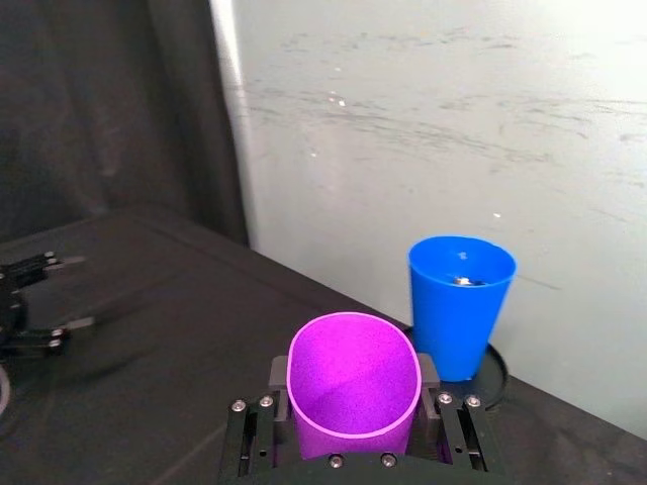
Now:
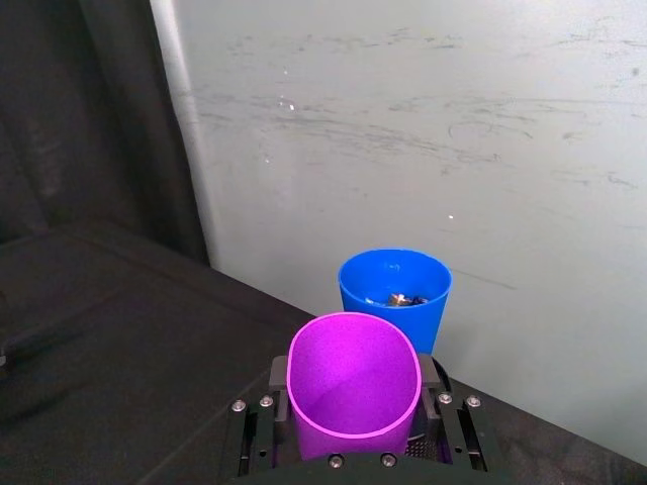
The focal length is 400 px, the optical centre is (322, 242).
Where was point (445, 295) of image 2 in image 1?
[508, 280]
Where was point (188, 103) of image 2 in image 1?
[239, 97]
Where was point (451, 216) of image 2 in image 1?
[497, 215]
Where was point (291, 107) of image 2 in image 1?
[341, 103]
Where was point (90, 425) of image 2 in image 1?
[158, 387]
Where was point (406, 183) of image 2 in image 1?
[453, 180]
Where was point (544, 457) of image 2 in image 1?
[590, 446]
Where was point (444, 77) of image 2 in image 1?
[498, 76]
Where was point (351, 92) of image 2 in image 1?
[402, 89]
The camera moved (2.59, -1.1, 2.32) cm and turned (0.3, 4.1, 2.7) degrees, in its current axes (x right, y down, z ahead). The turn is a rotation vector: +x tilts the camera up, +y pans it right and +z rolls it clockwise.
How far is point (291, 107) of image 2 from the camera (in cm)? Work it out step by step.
Match in image 1: (341, 103)
Lens distortion: small
With the camera's turn undone = (341, 103) rotated by (-0.3, -4.1, -2.7) degrees = (306, 105)
Disparity in x = 306 - 291 = 15 px
Pixels from centre = 306 - 322 = -16 px
Depth = (focal length * move right - pixels from centre * move ahead) / disparity = (400 * 2.59 - (-16) * 2.32) / 15 = (1036 - (-37.12)) / 15 = 1073.12 / 15 = 71.5 cm
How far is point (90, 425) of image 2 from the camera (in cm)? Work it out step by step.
Match in image 1: (158, 387)
Lens distortion: small
With the camera's turn undone = (158, 387) rotated by (-0.3, -4.1, -2.7) degrees = (131, 403)
Disparity in x = 131 - 90 = 41 px
Pixels from centre = 131 - 322 = -191 px
Depth = (focal length * move right - pixels from centre * move ahead) / disparity = (400 * 2.59 - (-191) * 2.32) / 41 = (1036 - (-443.12)) / 41 = 1479.12 / 41 = 36.1 cm
